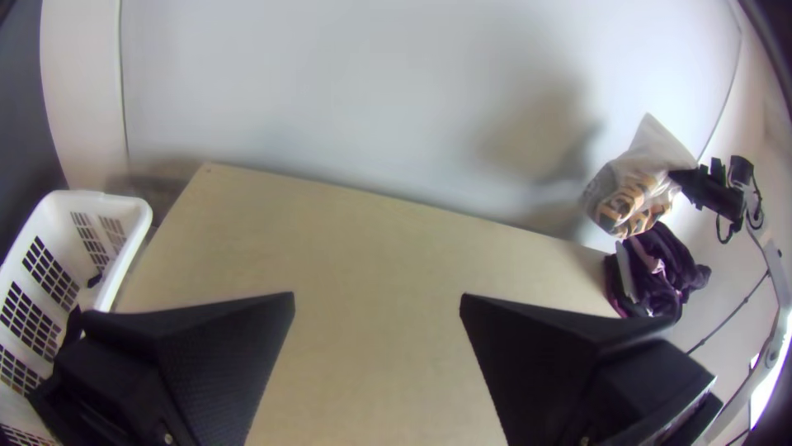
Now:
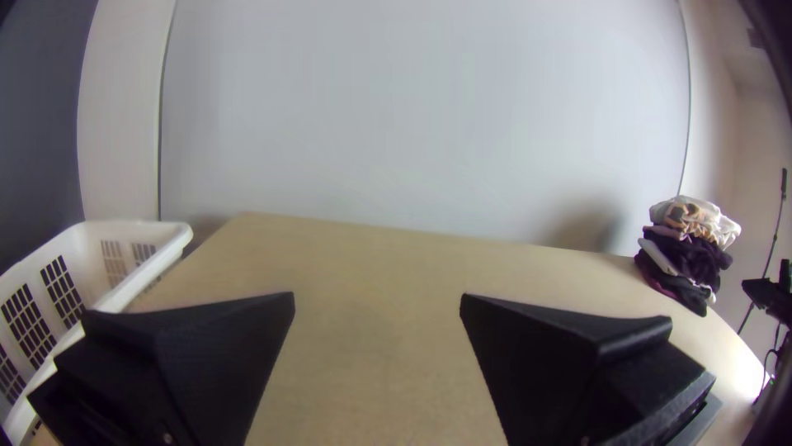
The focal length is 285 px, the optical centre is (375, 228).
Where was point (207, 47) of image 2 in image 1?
out of view
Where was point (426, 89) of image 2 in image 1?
[421, 46]
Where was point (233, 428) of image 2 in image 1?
on the gripper
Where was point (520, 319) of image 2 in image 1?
on the gripper
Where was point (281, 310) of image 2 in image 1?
on the gripper
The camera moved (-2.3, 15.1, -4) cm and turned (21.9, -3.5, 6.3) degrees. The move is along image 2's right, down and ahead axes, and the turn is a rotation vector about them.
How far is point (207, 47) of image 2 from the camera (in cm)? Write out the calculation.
Match in image 1: out of view, so can't triangulate
Depth ≈ 51.0 cm
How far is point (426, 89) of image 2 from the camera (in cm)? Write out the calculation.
Match in image 1: (421, 46)
Lens distortion: too large to triangulate
Depth ≈ 57.1 cm
